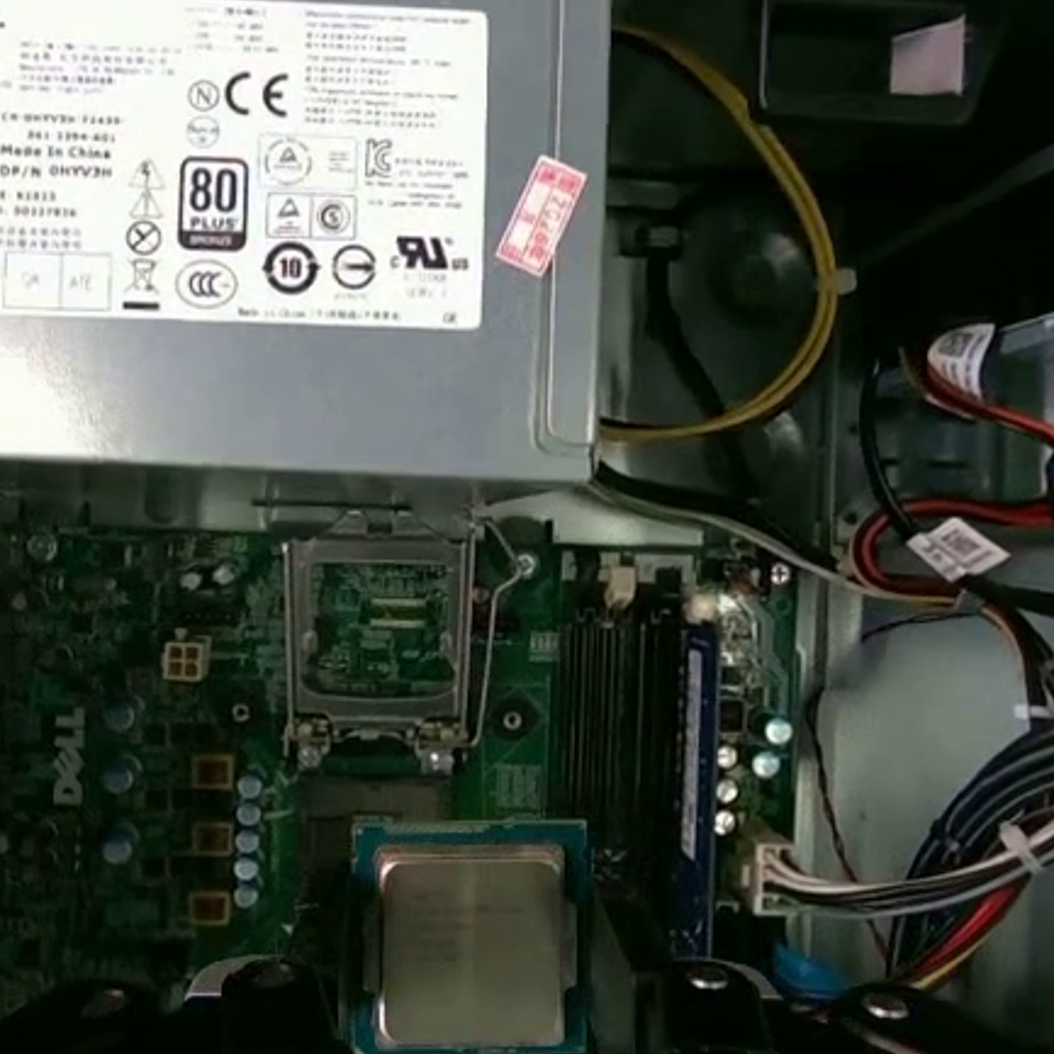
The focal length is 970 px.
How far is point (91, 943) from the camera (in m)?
0.262
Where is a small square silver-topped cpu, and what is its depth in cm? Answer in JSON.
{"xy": [478, 945], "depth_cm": 15.1}
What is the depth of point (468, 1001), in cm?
15.1
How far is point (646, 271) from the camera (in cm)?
28.2
